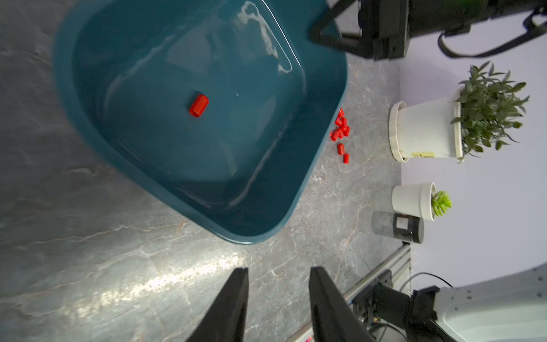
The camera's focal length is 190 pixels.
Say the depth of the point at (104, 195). Maybe 0.131 m.
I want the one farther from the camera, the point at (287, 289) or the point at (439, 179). The point at (439, 179), I'd say.
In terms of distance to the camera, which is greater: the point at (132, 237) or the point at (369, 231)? The point at (369, 231) is further away.
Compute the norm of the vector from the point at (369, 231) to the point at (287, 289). 0.259 m
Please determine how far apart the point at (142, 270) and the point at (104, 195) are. It comes to 0.059 m.
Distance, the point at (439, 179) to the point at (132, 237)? I'd say 0.748 m.
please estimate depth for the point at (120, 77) That's 0.137 m.
